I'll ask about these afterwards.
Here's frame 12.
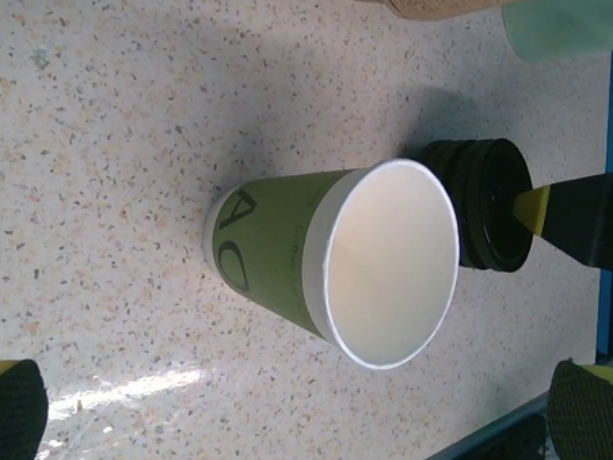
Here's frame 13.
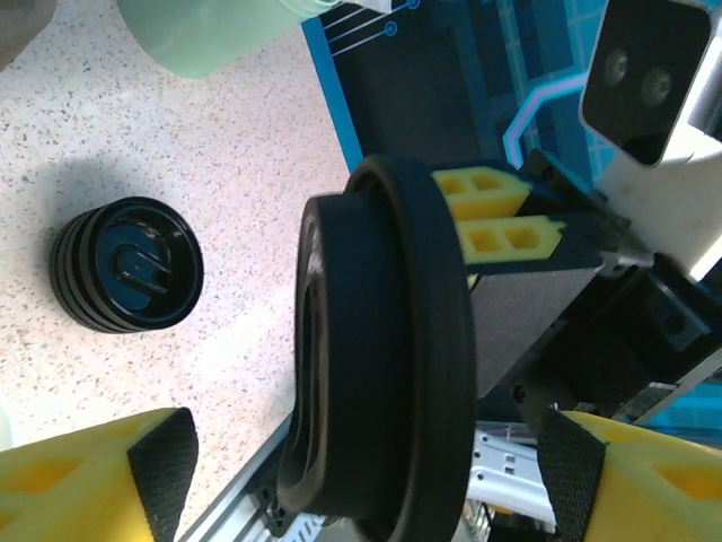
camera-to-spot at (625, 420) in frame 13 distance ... 13.2 centimeters
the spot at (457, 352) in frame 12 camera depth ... 46.5 centimeters
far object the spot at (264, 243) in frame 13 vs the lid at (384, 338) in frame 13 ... The spot at (264, 243) in frame 13
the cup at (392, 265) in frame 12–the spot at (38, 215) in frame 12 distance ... 16.7 centimeters
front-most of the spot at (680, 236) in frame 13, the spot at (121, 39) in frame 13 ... The spot at (680, 236) in frame 13
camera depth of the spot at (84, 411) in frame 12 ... 25.3 centimeters
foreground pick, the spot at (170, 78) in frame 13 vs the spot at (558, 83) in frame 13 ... The spot at (170, 78) in frame 13
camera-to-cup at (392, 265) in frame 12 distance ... 26.7 centimeters
